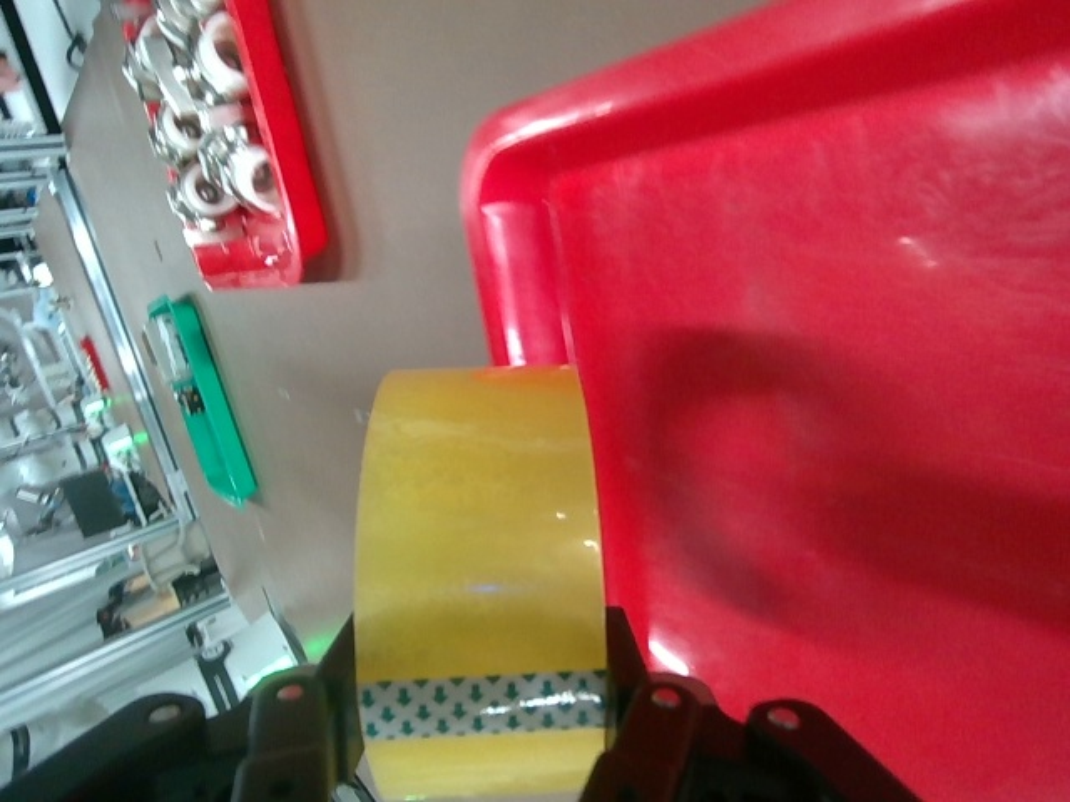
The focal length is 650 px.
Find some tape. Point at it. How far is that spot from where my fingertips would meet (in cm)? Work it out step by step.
Where the fingertips would meet: at (496, 639), depth ≈ 16.4 cm
Tape: at (477, 597), depth ≈ 12.4 cm
Forward = object depth - fingertip depth = 12.4 - 16.4 = -4.0 cm
Right of the fingertips ≈ -0.1 cm
Down from the fingertips ≈ -2.3 cm
Total distance = √(forward² + right² + down²) = √((-4.0)² + (-0.1)² + (-2.3)²) = 4.6 cm
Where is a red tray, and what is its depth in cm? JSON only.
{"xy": [786, 229], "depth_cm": 19.3}
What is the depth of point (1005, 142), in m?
0.14
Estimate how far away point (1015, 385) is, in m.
0.16
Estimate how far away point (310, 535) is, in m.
0.80
